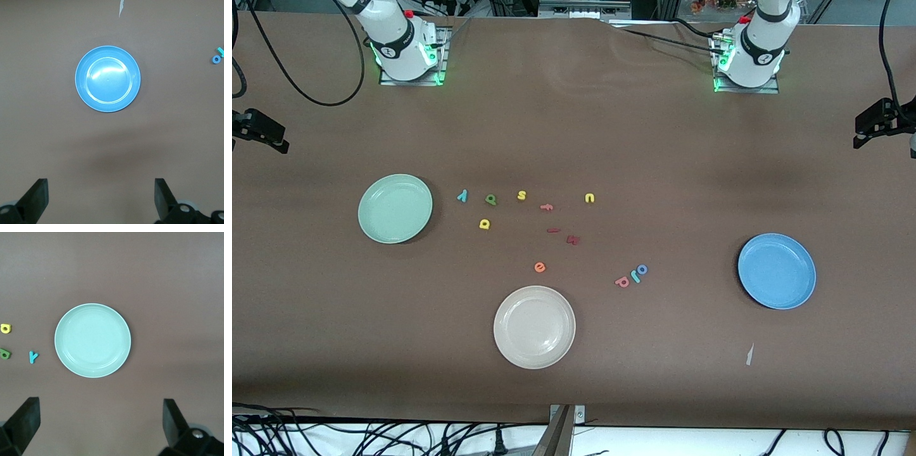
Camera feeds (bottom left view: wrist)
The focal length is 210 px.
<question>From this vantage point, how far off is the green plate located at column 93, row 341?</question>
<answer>56.6 cm</answer>
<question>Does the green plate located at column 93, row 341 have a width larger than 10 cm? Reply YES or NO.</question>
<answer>YES</answer>
